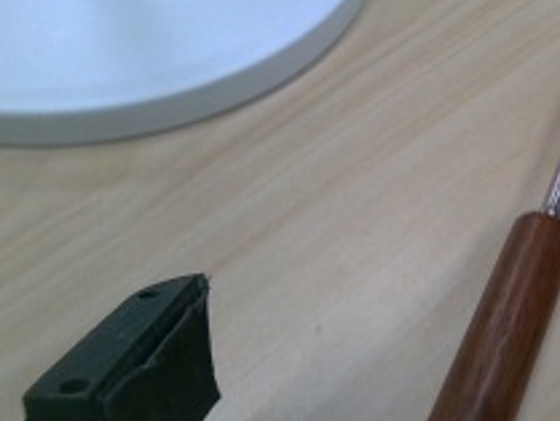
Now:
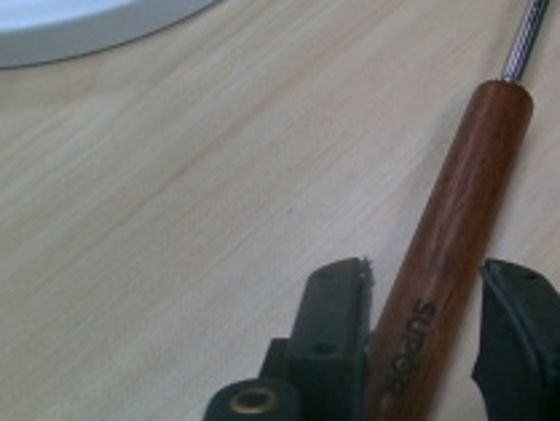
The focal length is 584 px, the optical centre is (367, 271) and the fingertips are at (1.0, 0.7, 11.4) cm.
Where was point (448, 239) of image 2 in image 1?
[486, 383]
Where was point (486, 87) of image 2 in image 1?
[529, 218]
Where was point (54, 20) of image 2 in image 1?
[96, 105]
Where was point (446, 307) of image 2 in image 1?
out of view
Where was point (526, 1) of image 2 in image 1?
out of view
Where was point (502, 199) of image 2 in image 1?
[542, 341]
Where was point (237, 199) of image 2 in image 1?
[263, 310]
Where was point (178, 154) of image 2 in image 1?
[206, 254]
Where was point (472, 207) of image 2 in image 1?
[513, 350]
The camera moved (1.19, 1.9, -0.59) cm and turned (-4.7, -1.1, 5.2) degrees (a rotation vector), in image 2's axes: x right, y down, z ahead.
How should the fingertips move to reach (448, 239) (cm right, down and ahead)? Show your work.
In image 1: (486, 383)
Lens distortion: small
Without the rotation = (486, 383) rotated by (4.7, 1.1, -5.2) degrees = (504, 323)
Shift in y = 323 − 239 = 84 px
Pixels from centre = 323 − 271 = 52 px
Depth = (focal length × move down − pixels from centre × move ahead) ÷ shift = (584 × 1.9 − 52 × (-0.59)) ÷ 84 = (1109.6 − (-30.68)) ÷ 84 = 1140.28 ÷ 84 = 13.6 cm
Right of the camera = (x − centre x) × depth ÷ focal length = (448 − 367) × 13.6 ÷ 584 = 1.9 cm
Down from the camera = (y − centre y) × depth ÷ focal length = (239 − 271) × 13.6 ÷ 584 = -0.7 cm
From the fingertips = (right, down, depth) − fingertips = (1.9, -0.7, 13.6) − (1.0, 0.7, 11.4) = (0.9, -1.4, 2.2) cm
Between the fingers? no
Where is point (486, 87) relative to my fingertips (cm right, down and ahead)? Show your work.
In image 1: (529, 218)
Lens distortion: small
Without the rotation = (529, 218) rotated by (4.7, 1.1, -5.2) degrees = (535, 154)
Shift in y = 154 − 87 = 67 px
Pixels from centre = 154 − 271 = -117 px
Depth = (focal length × move down − pixels from centre × move ahead) ÷ shift = (584 × 1.9 − (-117) × (-0.59)) ÷ 67 = (1109.6 − 69.03) ÷ 67 = 1040.57 ÷ 67 = 15.5 cm
Right of the camera = (x − centre x) × depth ÷ focal length = (486 − 367) × 15.5 ÷ 584 = 3.2 cm
Down from the camera = (y − centre y) × depth ÷ focal length = (87 − 271) × 15.5 ÷ 584 = -4.9 cm
From the fingertips = (right, down, depth) − fingertips = (3.2, -4.9, 15.5) − (1.0, 0.7, 11.4) = (2.2, -5.6, 4.1) cm
Between the fingers? no
